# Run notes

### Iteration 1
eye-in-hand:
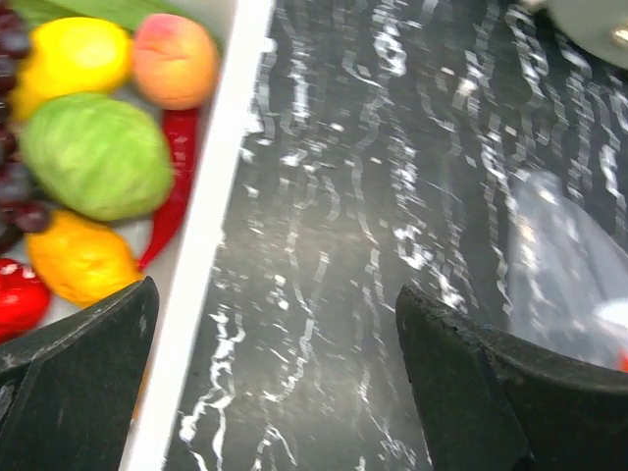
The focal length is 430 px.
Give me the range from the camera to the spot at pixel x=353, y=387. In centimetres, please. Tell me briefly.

That's 38.7 cm.

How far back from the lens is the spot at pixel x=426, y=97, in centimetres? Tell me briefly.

Looks like 43.3 cm.


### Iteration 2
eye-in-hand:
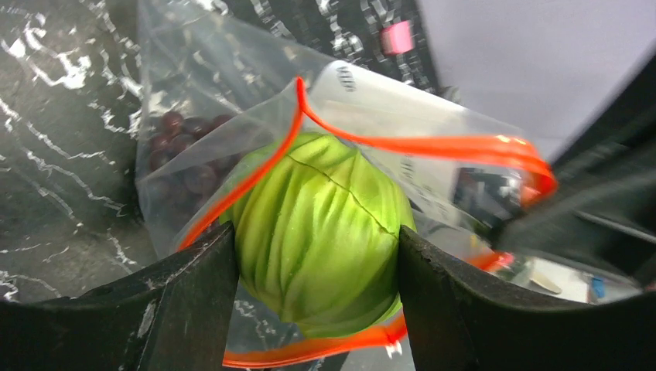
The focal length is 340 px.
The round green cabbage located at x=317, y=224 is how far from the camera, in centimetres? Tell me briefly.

About 11.7 cm from the camera.


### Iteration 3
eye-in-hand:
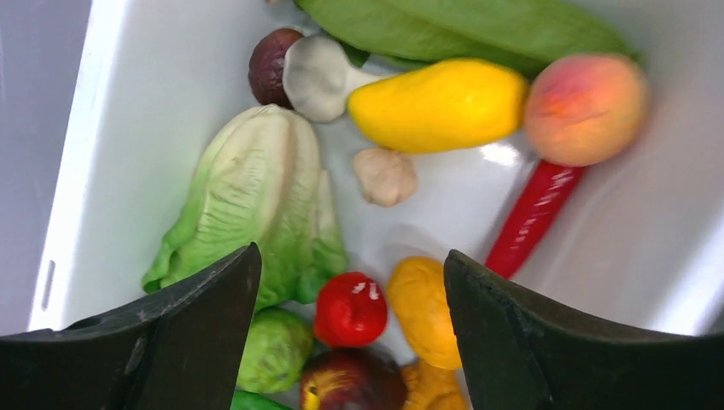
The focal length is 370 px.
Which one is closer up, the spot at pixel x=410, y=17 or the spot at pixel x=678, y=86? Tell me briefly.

That would be the spot at pixel x=678, y=86.

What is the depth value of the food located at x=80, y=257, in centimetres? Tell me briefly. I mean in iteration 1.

It's roughly 27.9 cm from the lens.


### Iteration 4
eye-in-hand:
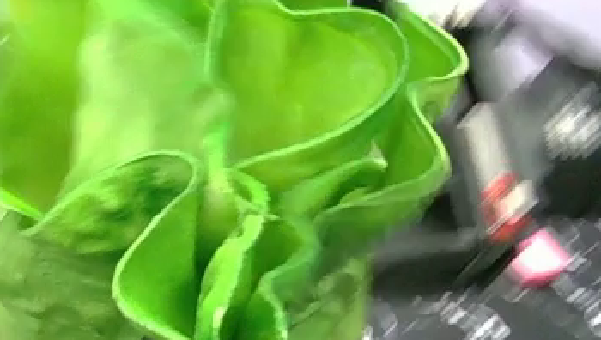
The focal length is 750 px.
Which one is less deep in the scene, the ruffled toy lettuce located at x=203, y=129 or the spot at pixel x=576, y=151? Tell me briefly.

The ruffled toy lettuce located at x=203, y=129 is closest.

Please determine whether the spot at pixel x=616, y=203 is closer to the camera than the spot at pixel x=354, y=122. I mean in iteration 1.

no

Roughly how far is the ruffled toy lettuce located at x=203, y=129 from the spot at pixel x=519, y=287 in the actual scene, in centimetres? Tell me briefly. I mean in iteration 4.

Around 62.9 cm.


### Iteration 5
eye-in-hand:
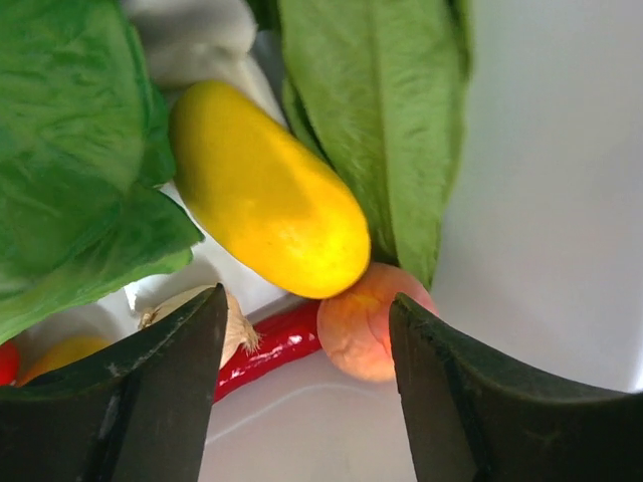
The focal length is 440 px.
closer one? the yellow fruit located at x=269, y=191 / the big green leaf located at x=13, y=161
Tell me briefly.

It looks like the big green leaf is nearer.


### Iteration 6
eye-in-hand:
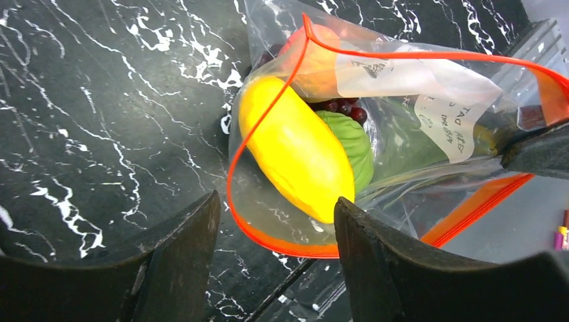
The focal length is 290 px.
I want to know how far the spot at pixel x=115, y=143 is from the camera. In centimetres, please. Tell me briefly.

29.9 cm or so.

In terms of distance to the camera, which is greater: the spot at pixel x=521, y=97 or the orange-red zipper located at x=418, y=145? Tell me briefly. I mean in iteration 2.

The spot at pixel x=521, y=97.

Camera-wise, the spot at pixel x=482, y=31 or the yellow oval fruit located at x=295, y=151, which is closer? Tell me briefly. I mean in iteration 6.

It's the yellow oval fruit located at x=295, y=151.

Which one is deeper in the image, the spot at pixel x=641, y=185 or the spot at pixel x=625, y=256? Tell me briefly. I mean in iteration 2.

The spot at pixel x=625, y=256 is more distant.

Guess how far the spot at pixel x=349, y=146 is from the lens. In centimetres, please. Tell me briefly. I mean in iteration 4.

It's roughly 12.1 cm from the lens.

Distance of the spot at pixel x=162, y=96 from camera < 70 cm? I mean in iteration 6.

yes

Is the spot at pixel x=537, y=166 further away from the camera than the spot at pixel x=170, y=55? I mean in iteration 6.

no

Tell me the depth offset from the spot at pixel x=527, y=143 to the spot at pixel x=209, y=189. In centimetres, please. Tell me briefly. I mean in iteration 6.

Around 23.4 cm deeper.

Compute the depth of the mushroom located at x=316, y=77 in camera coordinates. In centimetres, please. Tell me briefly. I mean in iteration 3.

That's 26.8 cm.

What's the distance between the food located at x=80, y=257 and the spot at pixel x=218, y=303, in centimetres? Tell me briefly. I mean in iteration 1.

roughly 12.1 cm

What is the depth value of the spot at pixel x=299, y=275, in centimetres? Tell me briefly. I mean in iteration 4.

The camera is 11.4 cm from the spot at pixel x=299, y=275.

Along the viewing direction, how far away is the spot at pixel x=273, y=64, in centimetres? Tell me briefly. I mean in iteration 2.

34.4 cm from the camera.

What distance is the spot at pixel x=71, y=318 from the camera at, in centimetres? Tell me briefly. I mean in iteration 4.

Estimated at 11.8 cm.

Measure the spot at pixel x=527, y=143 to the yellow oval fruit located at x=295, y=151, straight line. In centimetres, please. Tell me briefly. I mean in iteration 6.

12.0 cm

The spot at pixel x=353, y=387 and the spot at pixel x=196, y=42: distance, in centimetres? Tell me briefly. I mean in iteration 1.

Approximately 31.2 cm.

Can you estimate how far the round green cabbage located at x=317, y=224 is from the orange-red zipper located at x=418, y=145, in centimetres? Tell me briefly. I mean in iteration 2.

About 4.8 cm, straight-line.

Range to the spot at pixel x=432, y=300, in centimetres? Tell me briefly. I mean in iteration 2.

Estimated at 7.1 cm.

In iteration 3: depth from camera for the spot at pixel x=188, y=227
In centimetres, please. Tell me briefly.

Its depth is about 25.6 cm.

